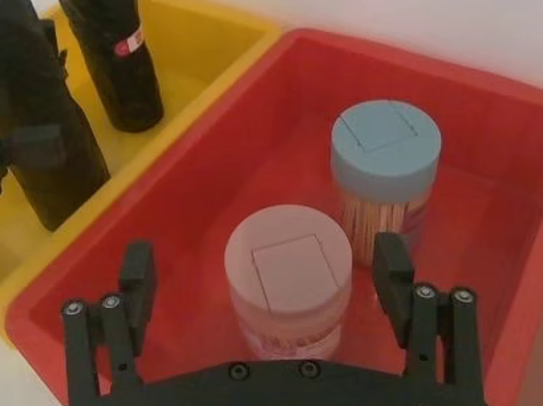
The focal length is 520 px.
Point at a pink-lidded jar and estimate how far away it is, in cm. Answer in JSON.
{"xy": [287, 254], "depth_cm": 19.8}
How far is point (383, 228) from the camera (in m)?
0.252
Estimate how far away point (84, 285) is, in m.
0.234
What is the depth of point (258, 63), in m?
0.314
